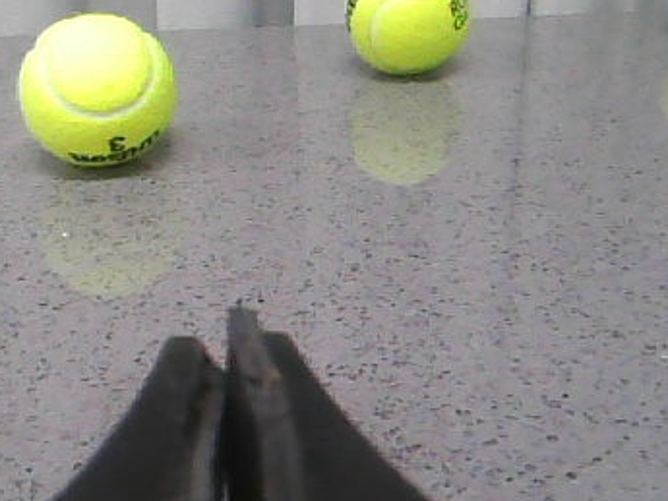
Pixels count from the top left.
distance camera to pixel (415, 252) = 341 mm.
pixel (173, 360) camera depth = 112 mm.
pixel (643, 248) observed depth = 343 mm.
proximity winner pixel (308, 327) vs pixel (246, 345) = Pixel (246, 345).
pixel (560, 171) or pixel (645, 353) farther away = Pixel (560, 171).
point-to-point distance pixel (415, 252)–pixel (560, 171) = 98 mm.
